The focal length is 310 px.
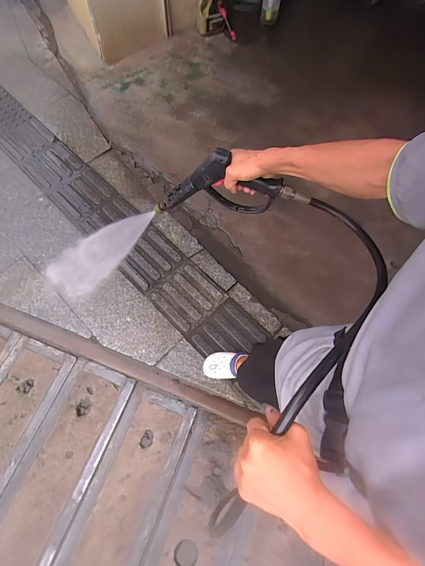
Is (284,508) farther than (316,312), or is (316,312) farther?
(316,312)

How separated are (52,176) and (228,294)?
1.142 m

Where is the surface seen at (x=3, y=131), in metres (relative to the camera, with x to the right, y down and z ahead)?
(-1.164, -0.843, 1.715)

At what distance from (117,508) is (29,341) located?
77.9 cm

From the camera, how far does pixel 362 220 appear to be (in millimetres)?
1402

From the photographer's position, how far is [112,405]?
129.6 cm

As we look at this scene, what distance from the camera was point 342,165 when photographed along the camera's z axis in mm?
491

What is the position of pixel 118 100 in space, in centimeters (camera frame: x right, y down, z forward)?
(-51.2, -99.4, 167.2)

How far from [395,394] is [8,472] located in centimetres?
148.5

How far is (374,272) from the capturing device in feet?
5.018

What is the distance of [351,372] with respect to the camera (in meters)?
0.393

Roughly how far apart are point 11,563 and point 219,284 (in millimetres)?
1311

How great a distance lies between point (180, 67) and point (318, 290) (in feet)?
4.523

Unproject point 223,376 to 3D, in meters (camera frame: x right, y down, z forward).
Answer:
(0.047, 0.398, 1.313)

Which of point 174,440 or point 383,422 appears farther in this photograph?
point 174,440

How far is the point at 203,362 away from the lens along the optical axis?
1.314 m

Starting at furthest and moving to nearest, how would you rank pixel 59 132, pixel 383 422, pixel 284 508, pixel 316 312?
pixel 59 132, pixel 316 312, pixel 284 508, pixel 383 422

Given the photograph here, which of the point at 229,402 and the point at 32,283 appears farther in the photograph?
the point at 32,283

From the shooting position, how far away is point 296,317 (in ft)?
4.730

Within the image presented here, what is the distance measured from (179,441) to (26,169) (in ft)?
5.186

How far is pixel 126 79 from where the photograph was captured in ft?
5.310

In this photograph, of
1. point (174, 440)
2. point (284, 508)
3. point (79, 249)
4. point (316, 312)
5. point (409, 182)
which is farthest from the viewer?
point (316, 312)

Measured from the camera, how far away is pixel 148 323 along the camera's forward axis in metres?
1.437
